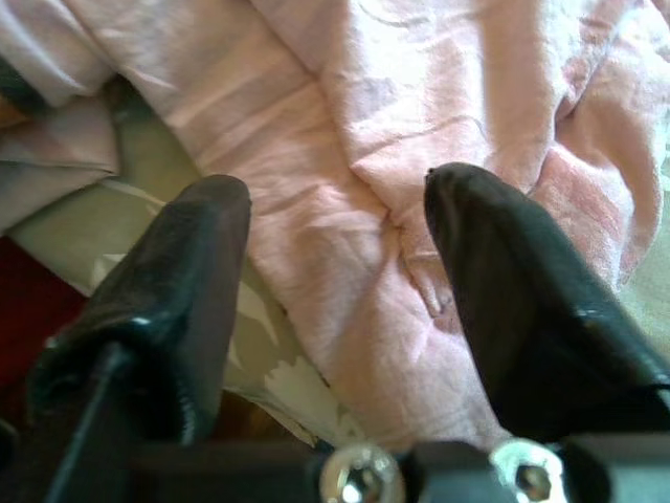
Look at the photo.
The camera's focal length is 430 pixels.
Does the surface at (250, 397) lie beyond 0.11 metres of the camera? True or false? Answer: true
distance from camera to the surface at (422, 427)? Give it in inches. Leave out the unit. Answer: 4.8
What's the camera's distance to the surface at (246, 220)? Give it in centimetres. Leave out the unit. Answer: 10.5
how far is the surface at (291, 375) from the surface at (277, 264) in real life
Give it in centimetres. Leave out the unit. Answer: 5.2
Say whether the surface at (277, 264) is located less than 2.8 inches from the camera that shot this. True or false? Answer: false
